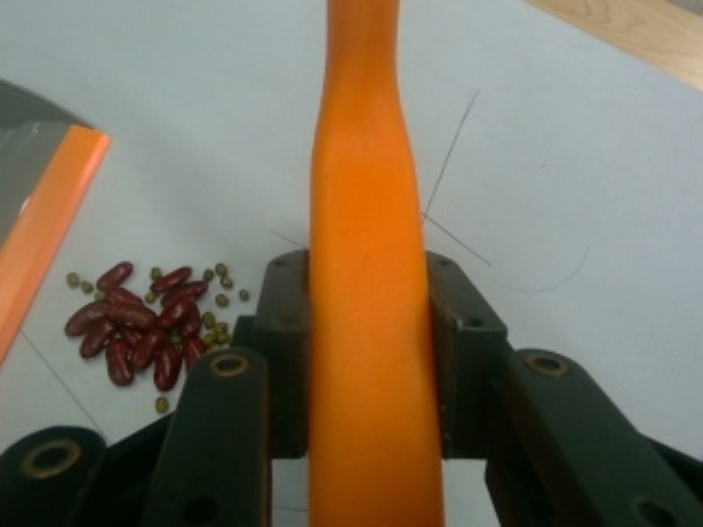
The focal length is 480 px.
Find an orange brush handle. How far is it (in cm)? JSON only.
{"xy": [376, 466], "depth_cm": 7.4}
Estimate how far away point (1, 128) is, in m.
0.213
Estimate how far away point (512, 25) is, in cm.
25.9
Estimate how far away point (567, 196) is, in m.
0.203
